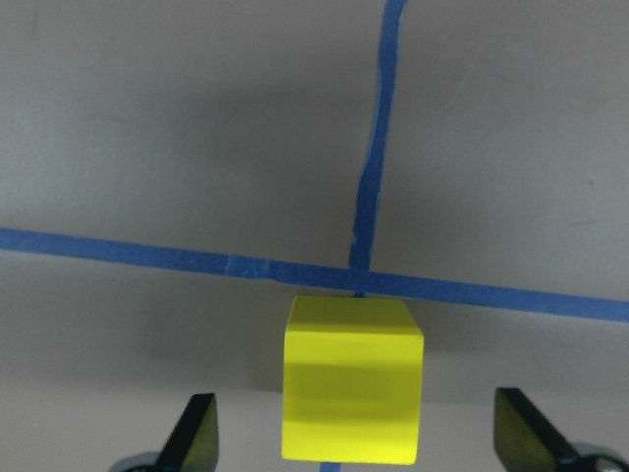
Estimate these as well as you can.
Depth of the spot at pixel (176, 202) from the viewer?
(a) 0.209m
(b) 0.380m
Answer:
a
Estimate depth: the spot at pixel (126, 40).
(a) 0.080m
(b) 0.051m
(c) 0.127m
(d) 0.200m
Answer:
d
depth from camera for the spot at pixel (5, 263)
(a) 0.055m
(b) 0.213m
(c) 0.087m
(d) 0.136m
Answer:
b
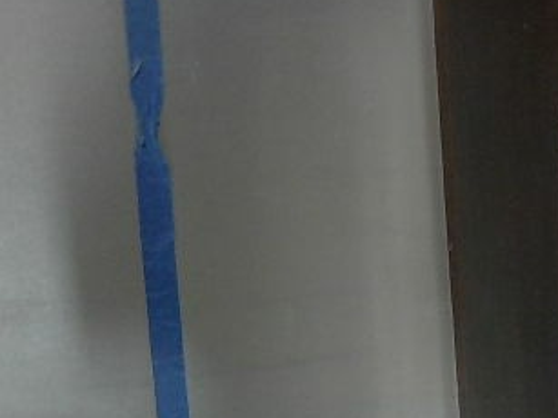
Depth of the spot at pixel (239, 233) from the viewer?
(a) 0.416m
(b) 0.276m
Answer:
b
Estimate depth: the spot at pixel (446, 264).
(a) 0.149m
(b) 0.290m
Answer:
b
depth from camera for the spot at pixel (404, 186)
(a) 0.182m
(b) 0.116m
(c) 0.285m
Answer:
c
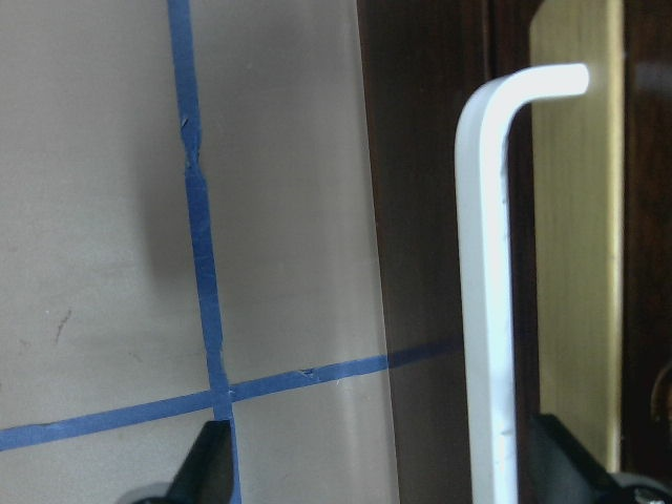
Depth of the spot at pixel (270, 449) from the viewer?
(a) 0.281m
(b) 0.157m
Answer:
a
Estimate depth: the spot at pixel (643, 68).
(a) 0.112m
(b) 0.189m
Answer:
a
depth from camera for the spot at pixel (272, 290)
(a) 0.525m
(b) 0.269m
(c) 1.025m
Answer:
b
